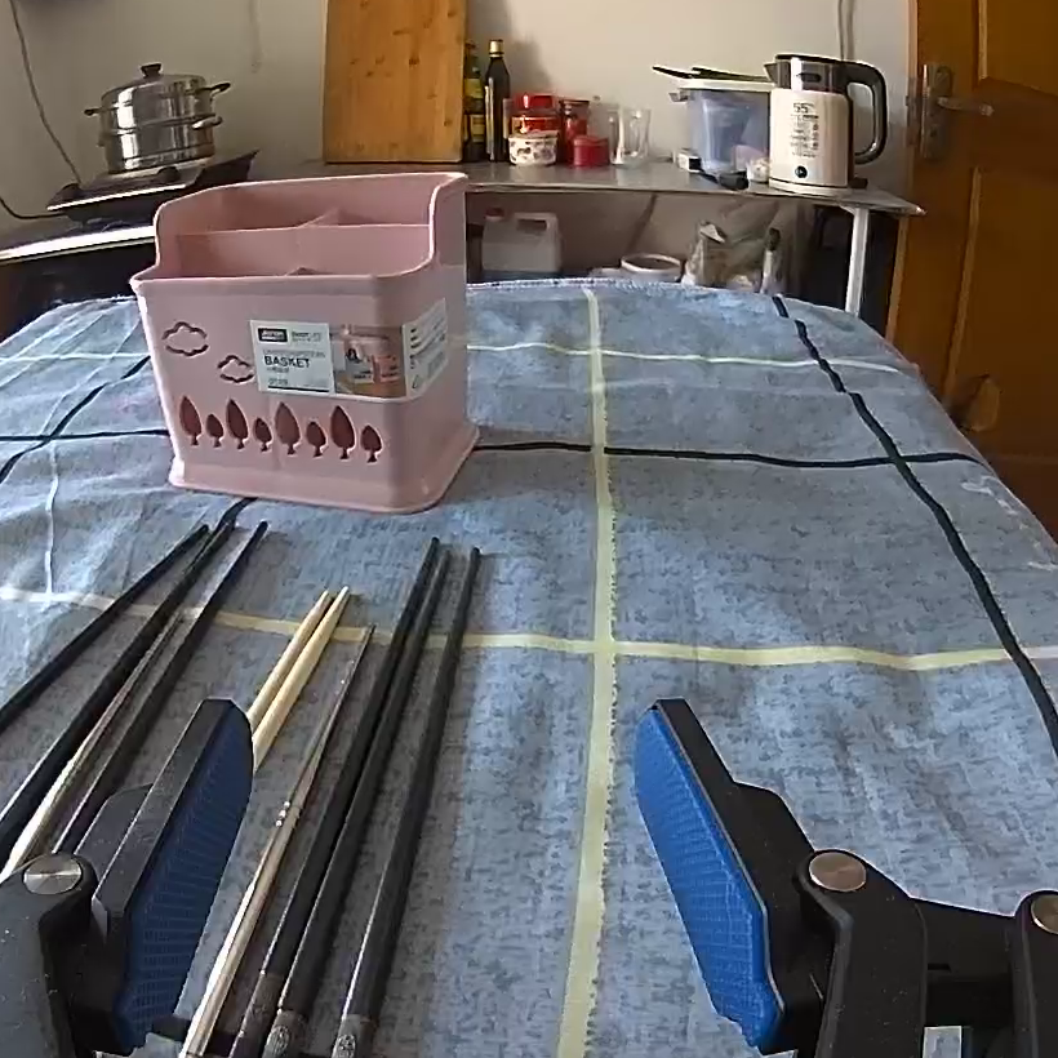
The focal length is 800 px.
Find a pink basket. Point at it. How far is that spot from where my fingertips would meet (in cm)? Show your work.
Where the fingertips would meet: pixel (443, 737), depth ≈ 12.9 cm
Pink basket: pixel (302, 312), depth ≈ 32.1 cm
Forward = object depth − fingertip depth = 32.1 − 12.9 = 19.2 cm
Right of the fingertips ≈ -5.7 cm
Down from the fingertips ≈ -12.2 cm
Straight-line distance = √(forward² + right² + down²) = √(19.2² + (-5.7)² + (-12.2)²) = 23.5 cm
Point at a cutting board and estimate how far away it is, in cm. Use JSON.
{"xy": [395, 27], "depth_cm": 142.4}
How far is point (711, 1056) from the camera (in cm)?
13.9
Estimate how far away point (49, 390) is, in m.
0.528
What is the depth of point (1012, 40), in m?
0.943
